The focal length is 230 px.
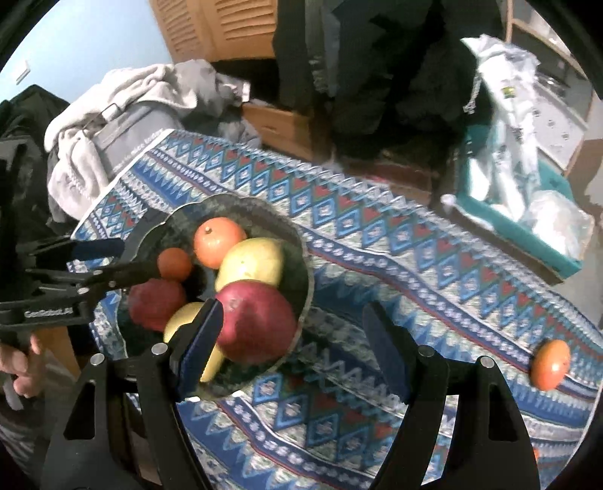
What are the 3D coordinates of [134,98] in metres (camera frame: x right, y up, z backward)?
(-0.360, 0.333, -0.364)

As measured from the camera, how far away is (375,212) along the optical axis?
0.28 meters

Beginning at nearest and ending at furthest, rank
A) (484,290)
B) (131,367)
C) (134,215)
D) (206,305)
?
(131,367) < (206,305) < (484,290) < (134,215)

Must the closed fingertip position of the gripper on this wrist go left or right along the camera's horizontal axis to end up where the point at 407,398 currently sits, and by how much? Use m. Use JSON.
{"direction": "right", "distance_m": 0.037}

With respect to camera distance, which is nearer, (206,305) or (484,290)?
(206,305)

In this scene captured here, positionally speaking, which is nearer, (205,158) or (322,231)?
(322,231)

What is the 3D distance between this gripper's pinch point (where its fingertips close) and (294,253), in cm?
10.4

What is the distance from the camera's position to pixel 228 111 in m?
0.77

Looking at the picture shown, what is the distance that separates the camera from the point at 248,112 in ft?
2.63

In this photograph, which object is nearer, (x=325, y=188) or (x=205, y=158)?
(x=325, y=188)

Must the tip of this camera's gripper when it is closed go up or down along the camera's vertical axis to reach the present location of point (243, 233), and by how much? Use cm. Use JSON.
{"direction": "up", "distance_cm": 4.9}

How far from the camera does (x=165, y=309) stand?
0.710 ft

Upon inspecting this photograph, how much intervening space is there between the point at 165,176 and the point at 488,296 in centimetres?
55.2

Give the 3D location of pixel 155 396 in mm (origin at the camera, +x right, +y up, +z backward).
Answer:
(-40, -45, -49)

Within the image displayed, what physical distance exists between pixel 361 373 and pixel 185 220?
0.29 metres

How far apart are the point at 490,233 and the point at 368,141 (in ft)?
1.76

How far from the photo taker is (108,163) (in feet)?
1.31

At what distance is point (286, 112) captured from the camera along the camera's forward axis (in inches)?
27.33

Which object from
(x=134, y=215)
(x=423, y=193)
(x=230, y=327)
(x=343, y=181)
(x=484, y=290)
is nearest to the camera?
(x=230, y=327)

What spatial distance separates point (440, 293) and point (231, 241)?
0.24 metres

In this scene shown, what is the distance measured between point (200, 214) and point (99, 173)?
345mm

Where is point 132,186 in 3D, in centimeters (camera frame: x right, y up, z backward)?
(-33.4, 12.0, -39.7)

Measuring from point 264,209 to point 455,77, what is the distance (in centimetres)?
42.7

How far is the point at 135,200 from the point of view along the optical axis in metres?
0.38

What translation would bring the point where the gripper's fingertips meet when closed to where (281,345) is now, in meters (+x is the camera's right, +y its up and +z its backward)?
(-0.009, -0.040, -0.035)

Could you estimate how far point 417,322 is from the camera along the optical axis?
20.1 centimetres

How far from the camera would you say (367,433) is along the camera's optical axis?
6.11 inches
